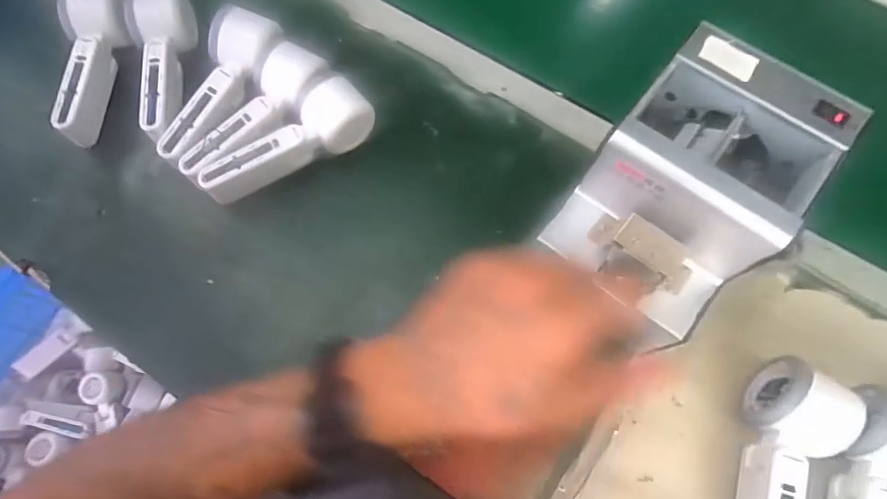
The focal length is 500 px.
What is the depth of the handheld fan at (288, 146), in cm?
45.2
